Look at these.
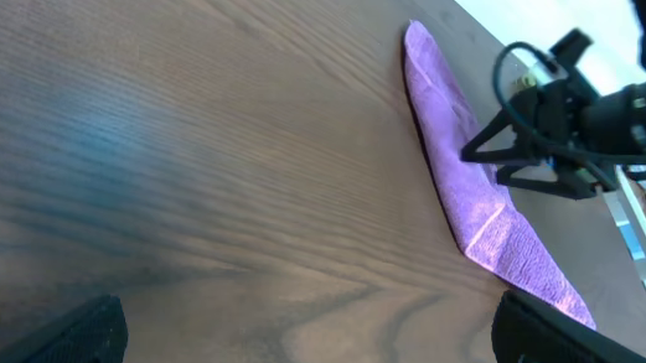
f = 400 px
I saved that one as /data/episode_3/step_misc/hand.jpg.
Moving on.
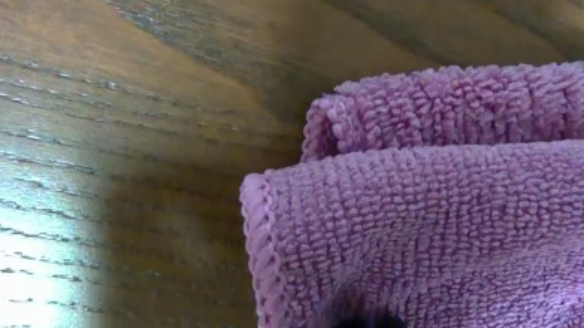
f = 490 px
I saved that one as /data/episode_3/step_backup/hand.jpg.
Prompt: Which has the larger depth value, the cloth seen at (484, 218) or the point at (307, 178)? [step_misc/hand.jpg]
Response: the cloth seen at (484, 218)

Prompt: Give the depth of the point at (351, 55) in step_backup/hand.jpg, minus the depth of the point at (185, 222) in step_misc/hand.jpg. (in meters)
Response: -0.115 m

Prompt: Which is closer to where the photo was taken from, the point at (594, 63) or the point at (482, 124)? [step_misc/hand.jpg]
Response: the point at (482, 124)

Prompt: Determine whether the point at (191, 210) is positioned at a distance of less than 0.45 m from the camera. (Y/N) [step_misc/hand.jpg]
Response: Y

